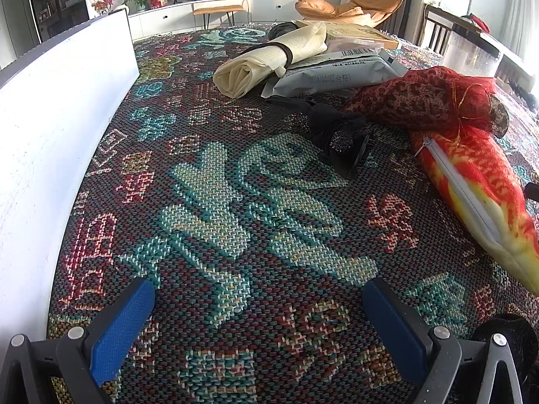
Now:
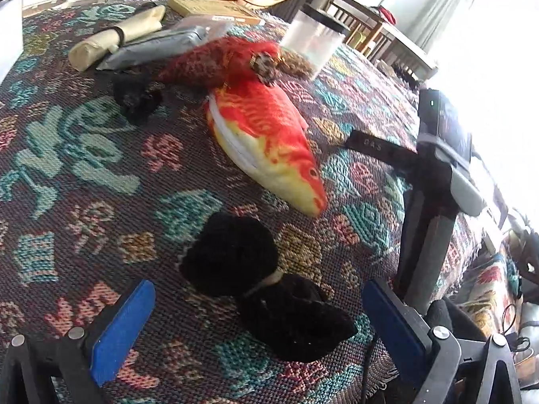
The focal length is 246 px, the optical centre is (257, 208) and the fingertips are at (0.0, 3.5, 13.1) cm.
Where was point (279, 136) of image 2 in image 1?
[516, 203]
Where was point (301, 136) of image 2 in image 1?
[523, 199]
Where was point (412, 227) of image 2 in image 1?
out of view
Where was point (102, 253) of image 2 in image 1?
[337, 378]
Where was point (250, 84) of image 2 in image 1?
[473, 130]
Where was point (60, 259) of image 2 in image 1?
[269, 391]
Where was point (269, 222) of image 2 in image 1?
[499, 305]
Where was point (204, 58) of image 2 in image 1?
[423, 93]
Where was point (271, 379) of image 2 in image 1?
out of view
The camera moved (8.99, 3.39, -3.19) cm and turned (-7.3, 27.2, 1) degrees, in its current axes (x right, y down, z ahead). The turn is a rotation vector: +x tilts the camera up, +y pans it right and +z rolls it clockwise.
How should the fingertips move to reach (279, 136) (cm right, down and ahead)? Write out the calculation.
In image 1: (516, 203)
Lens distortion: too large to triangulate
Depth by eye ≈ 18.6 cm
Right of the camera ≈ 1.7 cm
Down from the camera ≈ -5.6 cm
From the fingertips = (right, down, depth) - fingertips = (1.7, -5.6, 18.6) - (0.0, 3.5, 13.1) = (1.7, -9.1, 5.5) cm
Between the fingers? no
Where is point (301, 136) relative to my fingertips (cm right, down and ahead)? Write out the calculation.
In image 1: (523, 199)
Lens distortion: too large to triangulate
Depth by eye ≈ 20.0 cm
Right of the camera ≈ 3.7 cm
Down from the camera ≈ -6.1 cm
From the fingertips = (right, down, depth) - fingertips = (3.7, -6.1, 20.0) - (0.0, 3.5, 13.1) = (3.7, -9.6, 6.9) cm
Between the fingers? no
